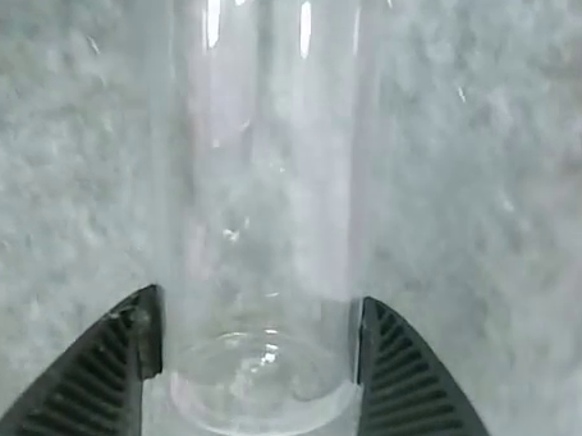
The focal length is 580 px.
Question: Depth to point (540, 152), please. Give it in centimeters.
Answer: 17 centimetres.

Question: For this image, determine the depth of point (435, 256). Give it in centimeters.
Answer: 18 centimetres.

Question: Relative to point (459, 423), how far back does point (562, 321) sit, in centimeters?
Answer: 10 centimetres.

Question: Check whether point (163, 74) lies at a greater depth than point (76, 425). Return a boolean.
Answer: True

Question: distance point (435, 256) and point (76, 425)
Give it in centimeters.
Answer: 12 centimetres.

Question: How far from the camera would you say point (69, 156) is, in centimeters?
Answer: 15 centimetres.

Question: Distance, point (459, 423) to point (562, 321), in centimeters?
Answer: 12 centimetres.

